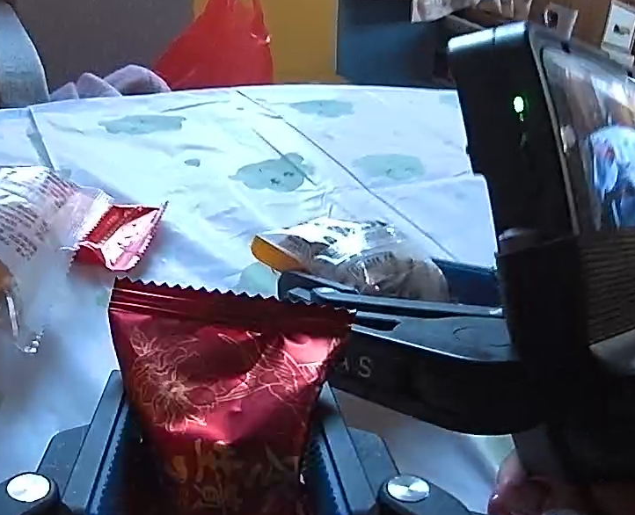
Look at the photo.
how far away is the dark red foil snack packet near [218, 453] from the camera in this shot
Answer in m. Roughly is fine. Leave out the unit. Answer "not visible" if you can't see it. 0.09
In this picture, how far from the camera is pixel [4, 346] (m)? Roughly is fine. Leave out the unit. 0.20
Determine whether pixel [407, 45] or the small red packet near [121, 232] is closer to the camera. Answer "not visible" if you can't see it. small red packet near [121, 232]
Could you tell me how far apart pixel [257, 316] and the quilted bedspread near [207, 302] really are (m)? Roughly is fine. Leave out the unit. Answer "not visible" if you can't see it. not visible
